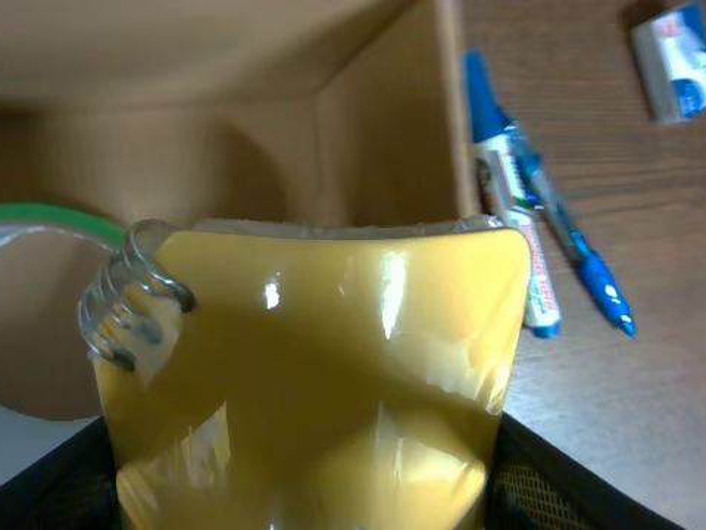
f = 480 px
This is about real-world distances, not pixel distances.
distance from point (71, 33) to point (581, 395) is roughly 28.3cm
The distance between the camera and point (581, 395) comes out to 26.9cm.
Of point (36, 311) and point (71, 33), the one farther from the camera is point (36, 311).
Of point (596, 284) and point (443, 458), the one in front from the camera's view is point (443, 458).
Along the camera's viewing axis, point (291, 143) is 19.9cm out.
